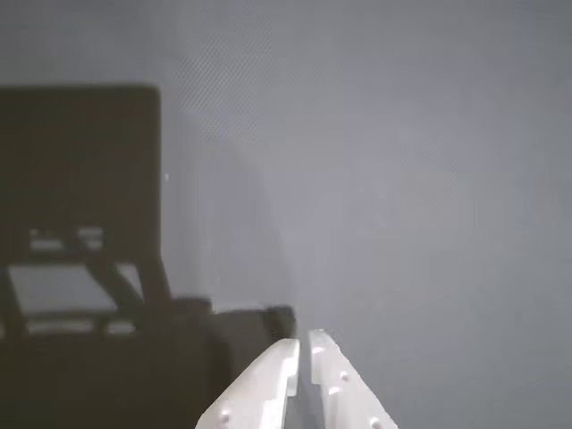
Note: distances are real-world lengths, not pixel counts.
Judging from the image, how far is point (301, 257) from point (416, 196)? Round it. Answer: 5 centimetres.
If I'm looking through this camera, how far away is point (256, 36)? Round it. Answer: 12 centimetres.
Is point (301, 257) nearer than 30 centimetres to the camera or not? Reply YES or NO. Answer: YES.
